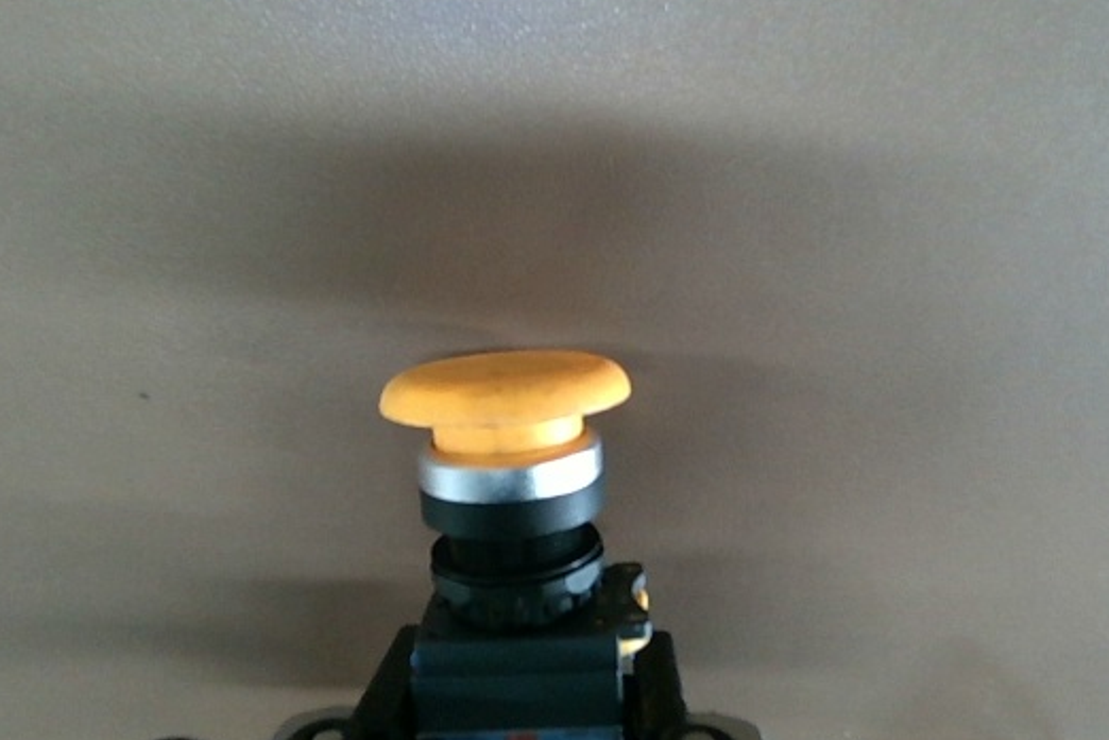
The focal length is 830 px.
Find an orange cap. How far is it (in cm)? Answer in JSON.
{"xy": [504, 388], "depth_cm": 12.6}
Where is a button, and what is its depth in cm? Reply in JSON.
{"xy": [515, 505], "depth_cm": 12.6}
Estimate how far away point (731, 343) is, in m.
0.15
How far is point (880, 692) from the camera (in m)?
0.19
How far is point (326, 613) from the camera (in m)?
0.17
